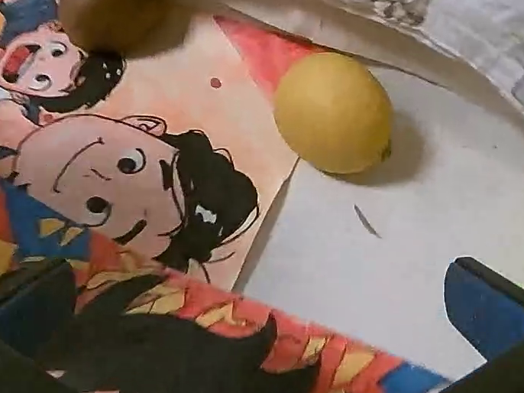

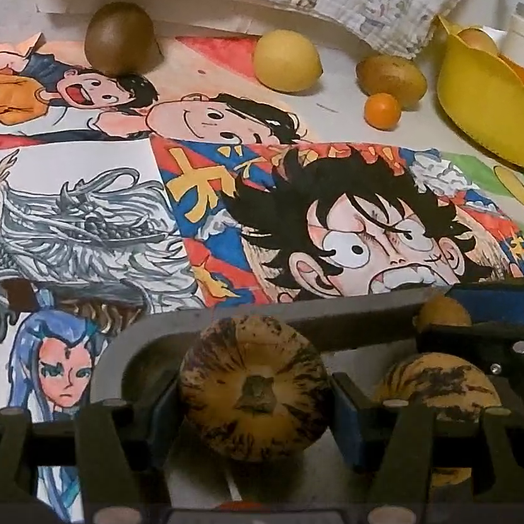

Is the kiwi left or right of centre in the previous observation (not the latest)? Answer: left
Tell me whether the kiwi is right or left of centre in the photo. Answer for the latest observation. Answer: left
